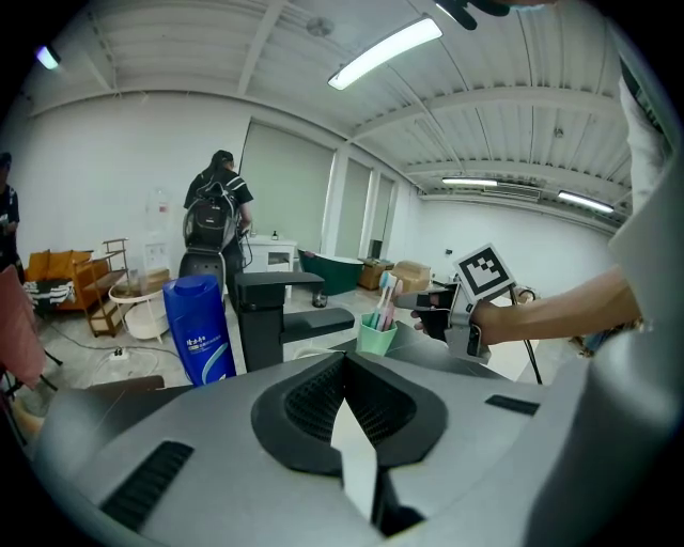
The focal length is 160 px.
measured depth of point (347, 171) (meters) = 2.899
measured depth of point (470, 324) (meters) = 0.189
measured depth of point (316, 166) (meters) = 2.523
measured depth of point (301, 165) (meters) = 2.363
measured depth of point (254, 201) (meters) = 2.094
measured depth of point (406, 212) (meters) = 4.139
